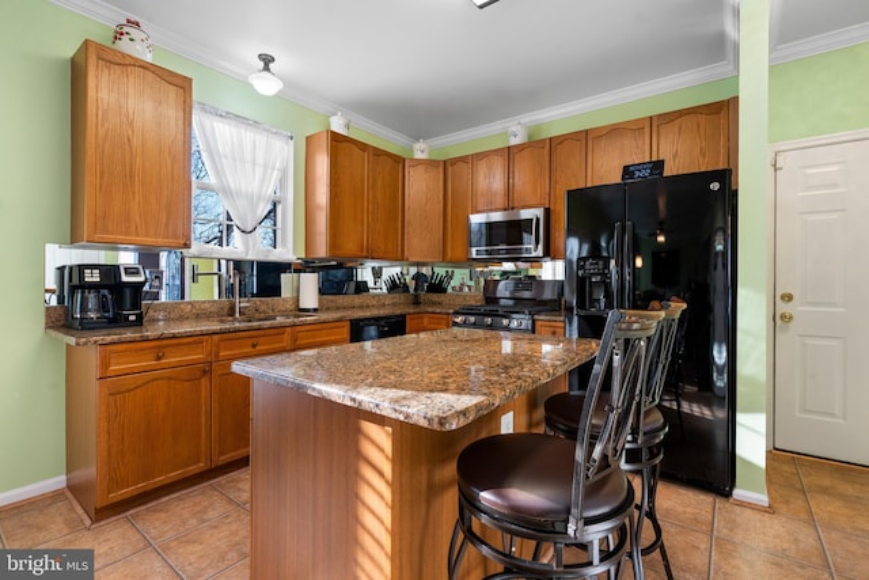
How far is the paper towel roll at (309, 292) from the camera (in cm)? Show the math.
Opposite edges: (308, 272), (308, 312)
Real size ≈ 33.1 cm
Size in pixels = 312 - 272 = 40 px
Focal length ≈ 420 px
Distance = focal length · real size / size in pixels = 420 · 33.1 / 40 = 347.6 cm
